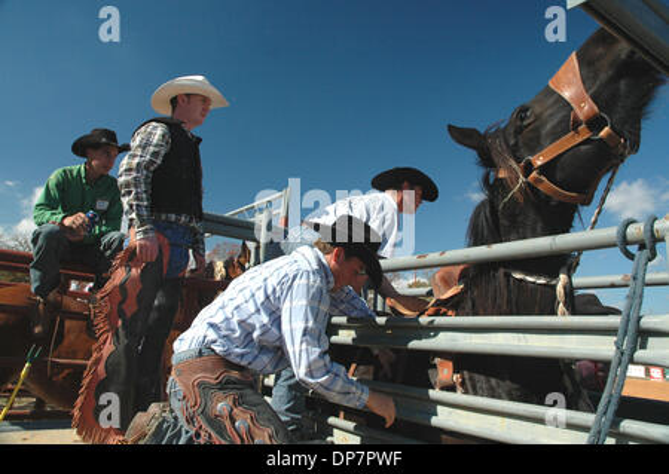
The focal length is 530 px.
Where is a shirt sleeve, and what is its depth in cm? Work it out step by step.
Location: (315, 343)
Endpoints: (292, 283), (339, 403)
Size in the image = sqrt((339 - 292)**2 + (403 - 283)**2) = 129 px
True size ~ 43.4 cm
Depth = focal length * true size / size in the image = 530 * 43.4 / 129 = 178.3 cm
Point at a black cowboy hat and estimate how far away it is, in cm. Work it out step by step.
Location: (354, 242)
Endpoints: (305, 222), (382, 271)
Size in the image = sqrt((382 - 305)**2 + (271 - 222)**2) = 91 px
True size ~ 34.8 cm
Depth = focal length * true size / size in the image = 530 * 34.8 / 91 = 202.7 cm
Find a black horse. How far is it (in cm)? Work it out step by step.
Location: (538, 205)
Endpoints: (408, 431), (607, 33)
Size in the image = sqrt((607 - 408)**2 + (431 - 33)**2) = 445 px
True size ~ 157.7 cm
Depth = focal length * true size / size in the image = 530 * 157.7 / 445 = 187.8 cm
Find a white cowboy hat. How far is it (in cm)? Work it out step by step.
Location: (185, 88)
Endpoints: (152, 95), (217, 89)
Size in the image = sqrt((217 - 152)**2 + (95 - 89)**2) = 65 px
True size ~ 34.6 cm
Depth = focal length * true size / size in the image = 530 * 34.6 / 65 = 282.1 cm
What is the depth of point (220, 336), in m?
1.869
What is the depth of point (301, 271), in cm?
188.5
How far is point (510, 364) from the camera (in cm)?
181.1
